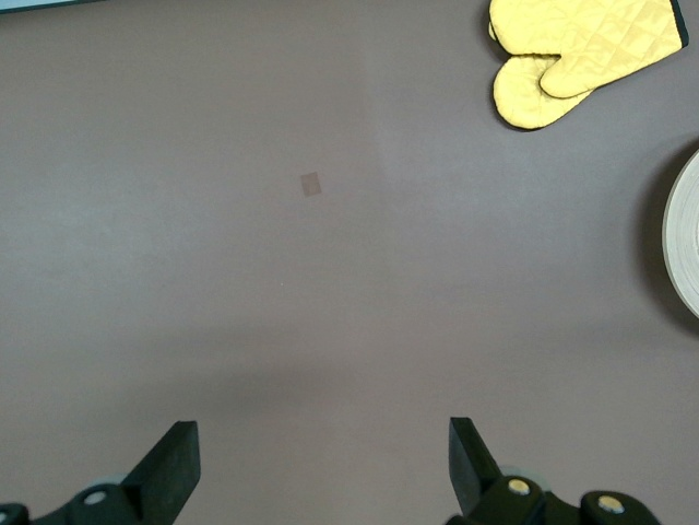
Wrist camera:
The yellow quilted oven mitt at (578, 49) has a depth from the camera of 53.7 cm.
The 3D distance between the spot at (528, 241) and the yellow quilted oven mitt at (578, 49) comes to 25.1 cm.
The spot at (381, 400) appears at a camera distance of 59.5 cm.
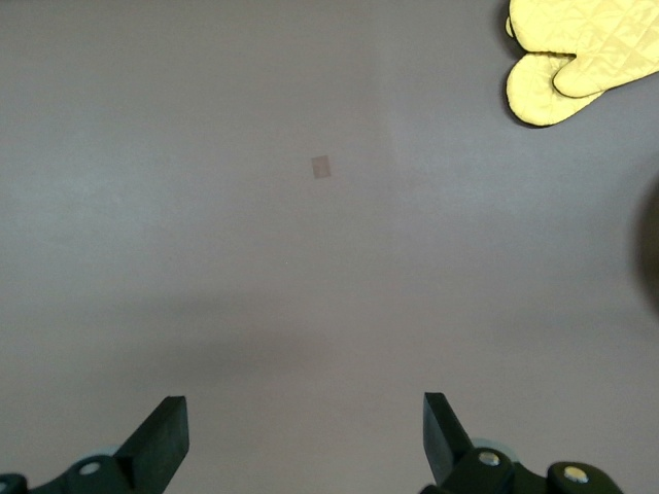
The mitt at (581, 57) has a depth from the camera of 51.5 cm.
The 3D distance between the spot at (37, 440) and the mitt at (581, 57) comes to 94.0 cm.
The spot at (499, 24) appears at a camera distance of 54.0 cm.
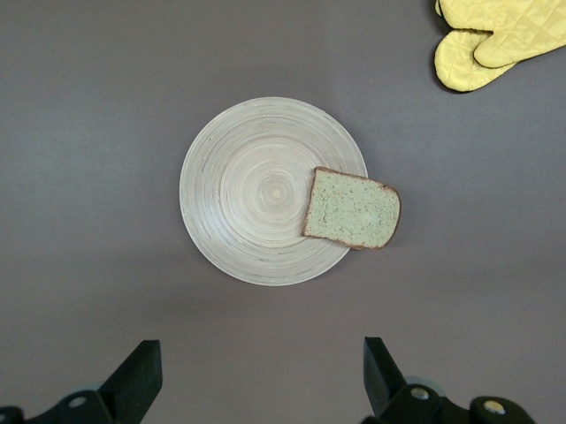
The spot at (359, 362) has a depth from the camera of 60.7 cm.
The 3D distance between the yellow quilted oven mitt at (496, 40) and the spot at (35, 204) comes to 80.9 cm.
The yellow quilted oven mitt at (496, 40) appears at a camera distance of 52.9 cm.
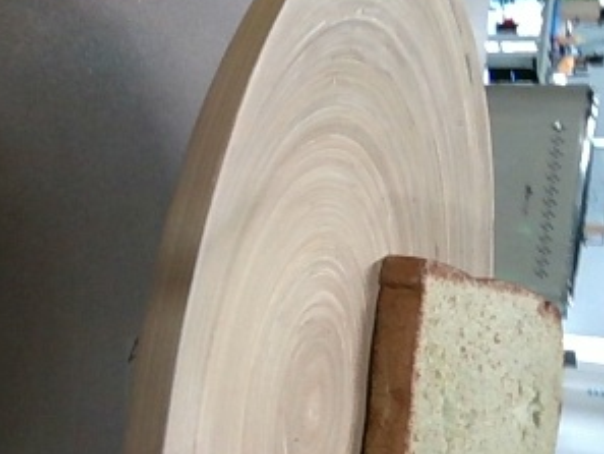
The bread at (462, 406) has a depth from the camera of 31.7 cm.
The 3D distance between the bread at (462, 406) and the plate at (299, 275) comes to 11.8 cm.
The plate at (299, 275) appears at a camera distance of 23.5 cm.
